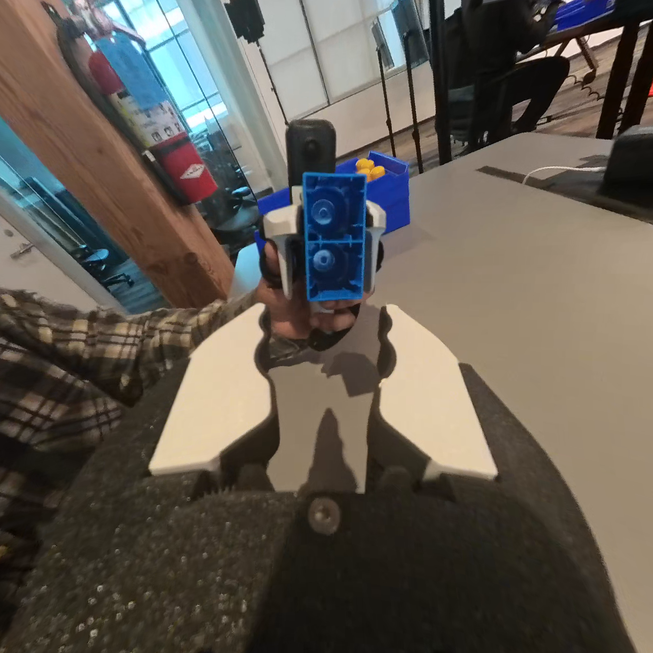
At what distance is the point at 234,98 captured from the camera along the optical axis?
3.772 metres

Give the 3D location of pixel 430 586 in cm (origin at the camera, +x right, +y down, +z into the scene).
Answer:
(1.6, 3.9, 4.2)

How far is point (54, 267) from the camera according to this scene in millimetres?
1826

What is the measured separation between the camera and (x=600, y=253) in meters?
0.309

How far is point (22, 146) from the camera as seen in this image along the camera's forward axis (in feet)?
11.147

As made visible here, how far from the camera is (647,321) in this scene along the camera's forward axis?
0.237 metres

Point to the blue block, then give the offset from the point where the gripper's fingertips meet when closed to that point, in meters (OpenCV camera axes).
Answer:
(334,236), offset (0.004, -0.041, 0.009)

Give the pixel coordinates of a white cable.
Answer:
[563, 168]

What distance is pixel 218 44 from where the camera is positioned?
341.5 centimetres

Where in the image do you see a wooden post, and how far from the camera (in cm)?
(106, 177), 61.3 cm

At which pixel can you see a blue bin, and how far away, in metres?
(388,198), 0.471 metres

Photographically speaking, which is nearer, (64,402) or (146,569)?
(146,569)

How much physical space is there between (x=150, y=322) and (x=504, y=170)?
0.695m

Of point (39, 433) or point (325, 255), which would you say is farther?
point (39, 433)

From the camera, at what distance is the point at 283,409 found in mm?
303

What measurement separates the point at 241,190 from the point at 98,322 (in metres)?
2.468

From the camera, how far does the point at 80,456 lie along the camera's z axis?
0.283 meters

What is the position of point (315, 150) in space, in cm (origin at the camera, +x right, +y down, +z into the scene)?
(-1.0, -15.8, 24.5)

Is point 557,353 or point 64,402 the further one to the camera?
point 64,402

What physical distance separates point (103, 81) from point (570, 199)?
2.855ft

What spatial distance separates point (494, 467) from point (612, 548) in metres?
0.180
